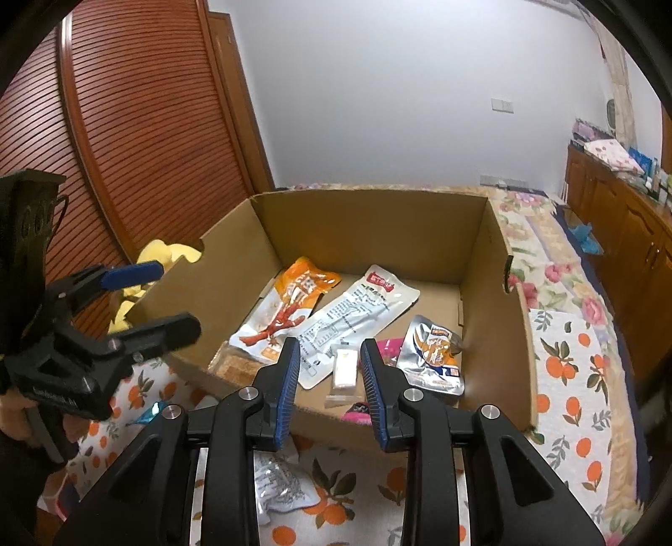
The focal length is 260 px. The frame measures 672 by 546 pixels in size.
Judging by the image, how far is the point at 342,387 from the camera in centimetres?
22.0

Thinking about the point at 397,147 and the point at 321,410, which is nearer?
the point at 321,410

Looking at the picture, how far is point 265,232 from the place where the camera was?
36.8cm

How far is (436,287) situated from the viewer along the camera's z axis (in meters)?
0.308

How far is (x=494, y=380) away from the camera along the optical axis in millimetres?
133

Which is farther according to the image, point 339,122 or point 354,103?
point 339,122

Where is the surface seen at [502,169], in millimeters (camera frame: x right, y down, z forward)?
(1317, -828, 1512)

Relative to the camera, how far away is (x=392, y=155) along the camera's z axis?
177.4cm

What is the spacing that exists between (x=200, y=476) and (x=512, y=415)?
244 mm

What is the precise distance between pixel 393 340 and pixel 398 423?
0.577 feet

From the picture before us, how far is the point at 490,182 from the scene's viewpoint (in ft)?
5.312

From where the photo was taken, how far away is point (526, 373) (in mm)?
93

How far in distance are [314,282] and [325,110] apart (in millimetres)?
1844

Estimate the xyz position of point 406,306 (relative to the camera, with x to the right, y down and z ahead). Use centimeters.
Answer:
(8.9, 3.2, 28.7)

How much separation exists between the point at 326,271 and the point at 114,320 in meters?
0.544

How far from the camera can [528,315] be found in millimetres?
114

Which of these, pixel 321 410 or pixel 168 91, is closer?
pixel 321 410

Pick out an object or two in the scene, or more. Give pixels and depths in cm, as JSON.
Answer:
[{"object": "small white packet", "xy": [345, 369], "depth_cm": 23.1}]
